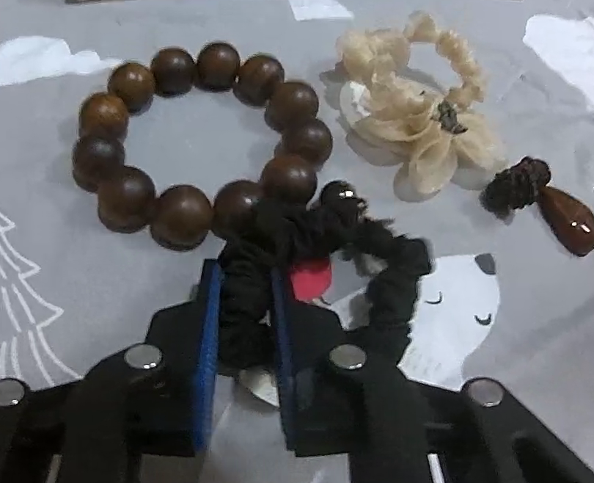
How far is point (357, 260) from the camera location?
0.507 feet

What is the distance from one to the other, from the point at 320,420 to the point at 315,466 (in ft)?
0.191

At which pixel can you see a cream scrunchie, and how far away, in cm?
(418,104), 16.4 cm

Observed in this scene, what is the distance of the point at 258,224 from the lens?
5.27 inches

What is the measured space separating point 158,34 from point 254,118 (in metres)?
0.070

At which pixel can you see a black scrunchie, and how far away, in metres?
(337,258), 0.153 metres

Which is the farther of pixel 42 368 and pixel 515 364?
pixel 515 364

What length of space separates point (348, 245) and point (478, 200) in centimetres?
6.4

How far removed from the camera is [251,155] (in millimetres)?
169

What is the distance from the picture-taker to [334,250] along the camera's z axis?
143 mm

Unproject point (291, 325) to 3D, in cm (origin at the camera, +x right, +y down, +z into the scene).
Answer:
(-0.1, 1.8, 9.4)

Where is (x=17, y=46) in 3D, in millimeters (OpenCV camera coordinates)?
(-133, -89, 171)

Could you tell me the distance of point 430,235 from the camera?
165mm

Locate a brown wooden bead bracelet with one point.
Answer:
[198,144]

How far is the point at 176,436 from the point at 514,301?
0.136m

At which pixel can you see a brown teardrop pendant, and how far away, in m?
(565, 218), 0.175 m

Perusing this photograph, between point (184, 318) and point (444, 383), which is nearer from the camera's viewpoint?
point (184, 318)

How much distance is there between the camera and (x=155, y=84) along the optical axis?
16.5 cm

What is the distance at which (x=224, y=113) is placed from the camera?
0.177 metres

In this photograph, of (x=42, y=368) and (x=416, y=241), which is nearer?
(x=42, y=368)

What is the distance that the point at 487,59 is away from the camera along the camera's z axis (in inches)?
9.21
